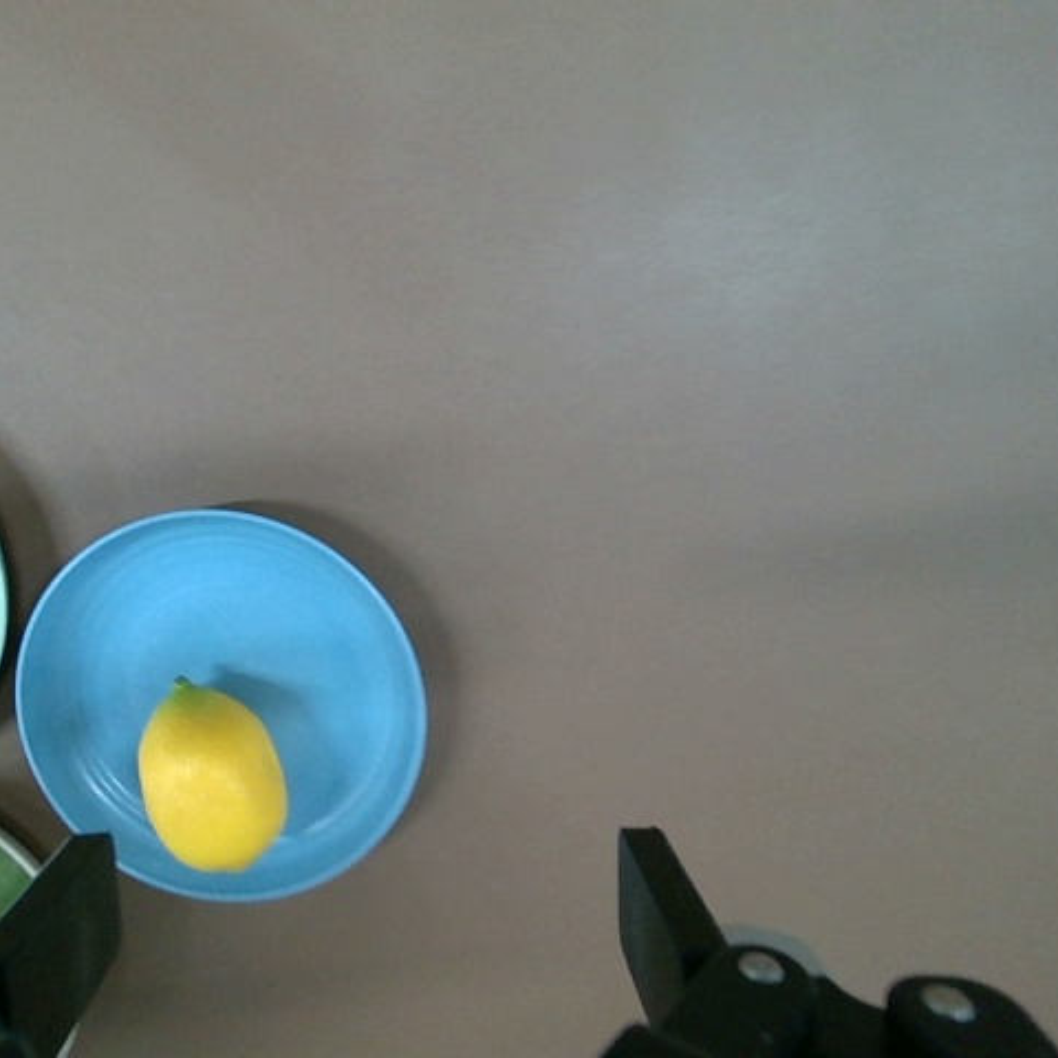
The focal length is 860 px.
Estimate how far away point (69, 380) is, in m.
0.405
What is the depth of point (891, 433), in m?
0.389
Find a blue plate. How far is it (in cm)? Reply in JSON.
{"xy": [228, 600], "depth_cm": 41.5}
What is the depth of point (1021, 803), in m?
0.418
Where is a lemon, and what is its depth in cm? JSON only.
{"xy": [208, 759], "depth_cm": 37.5}
